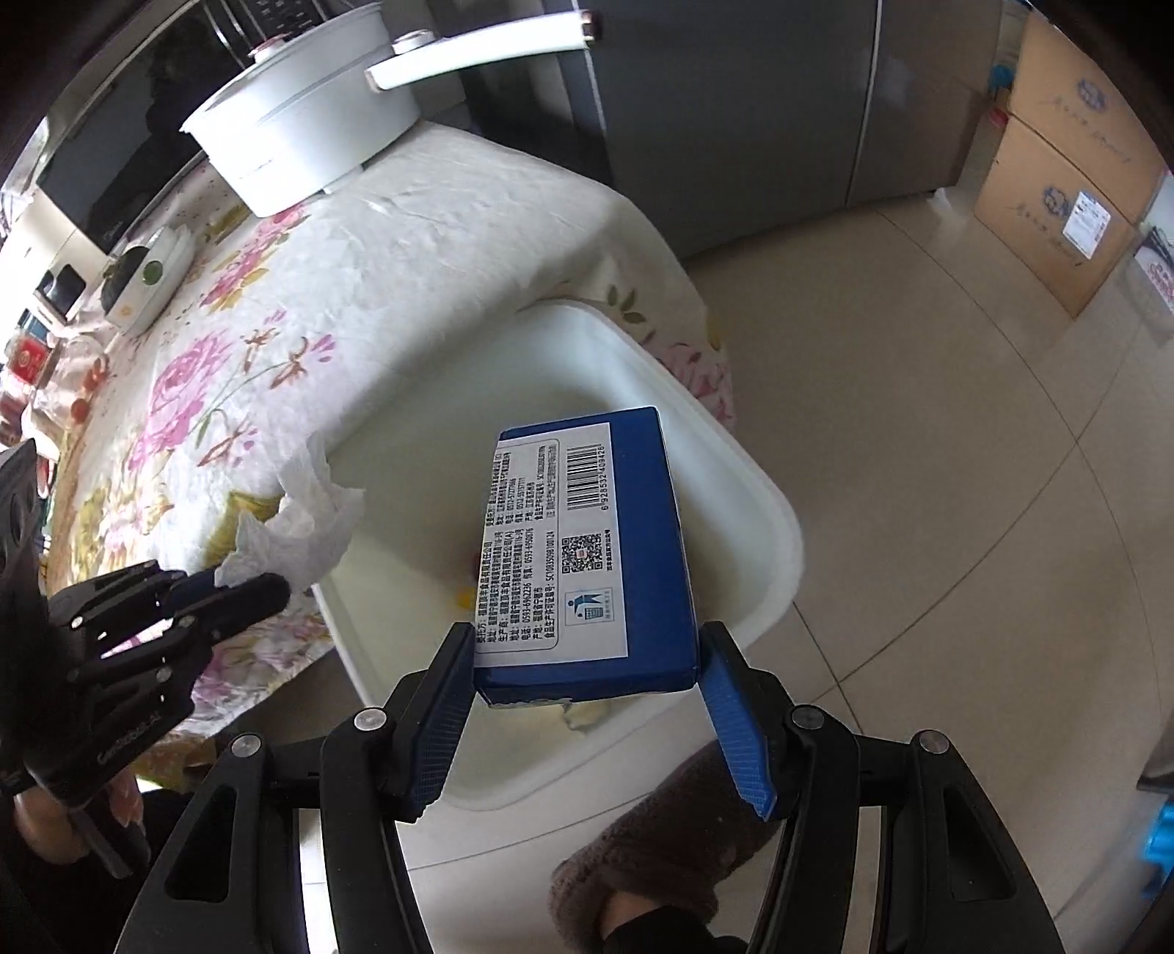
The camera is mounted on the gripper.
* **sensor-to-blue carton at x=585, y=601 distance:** 11 centimeters.
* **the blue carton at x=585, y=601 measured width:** 6 centimeters.
